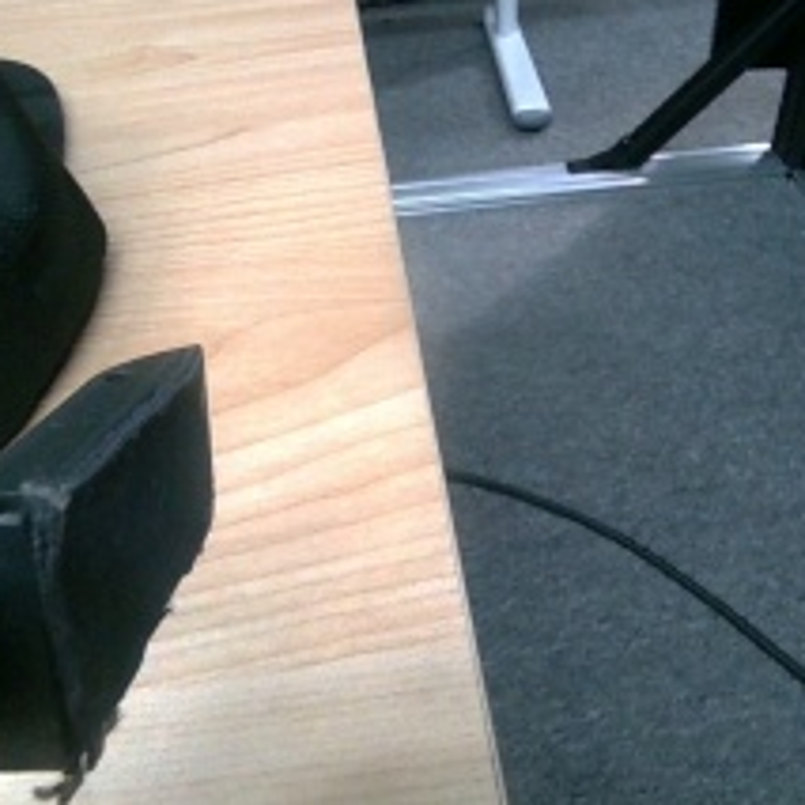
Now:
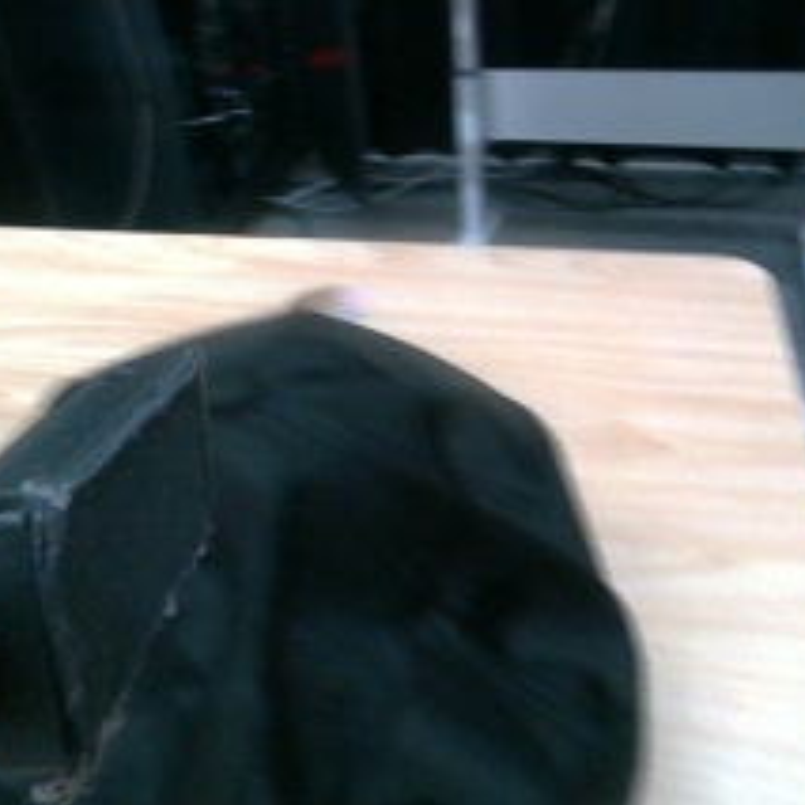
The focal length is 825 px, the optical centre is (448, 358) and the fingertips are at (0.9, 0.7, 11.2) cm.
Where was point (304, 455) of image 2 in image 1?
out of view
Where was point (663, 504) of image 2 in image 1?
[180, 100]
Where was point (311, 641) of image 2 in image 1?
out of view
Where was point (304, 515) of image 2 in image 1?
out of view
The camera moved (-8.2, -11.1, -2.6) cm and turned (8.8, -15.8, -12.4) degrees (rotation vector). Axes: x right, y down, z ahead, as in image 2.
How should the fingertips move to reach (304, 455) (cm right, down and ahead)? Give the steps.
In image 1: out of view, so can't triangulate
Estimated depth ≈ 18.9 cm
Right of the camera = (x - centre x) × depth / focal length = (304 - 448) × 18.9 / 825 = -3.3 cm
Down from the camera = (y - centre y) × depth / focal length = (455 - 358) × 18.9 / 825 = 2.2 cm
Offset = (right, down, depth) - fingertips = (-3.3, 2.2, 18.9) - (0.9, 0.7, 11.2) = (-4.2, 1.5, 7.7) cm
Between the fingers? no
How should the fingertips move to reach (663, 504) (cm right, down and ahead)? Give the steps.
In image 1: (180, 100)
Lens distortion: small
With the camera's turn undone = (180, 100) rotated by (-8.8, 15.8, 12.4) degrees = (463, 217)
Shift in y = 217 - 504 = -287 px
Pixels from centre = 217 - 358 = -141 px
Depth = (focal length × move down - pixels from centre × move ahead) / shift = (825 × (-11.1) - (-141) × (-2.6)) / (-287) = (-9157.5 - 366.6) / (-287) = -9524.1 / (-287) = 33.2 cm
Right of the camera = (x - centre x) × depth / focal length = (663 - 448) × 33.2 / 825 = 8.7 cm
Down from the camera = (y - centre y) × depth / focal length = (504 - 358) × 33.2 / 825 = 5.9 cm
Offset = (right, down, depth) - fingertips = (8.7, 5.9, 33.2) - (0.9, 0.7, 11.2) = (7.8, 5.2, 22.0) cm
Between the fingers? no
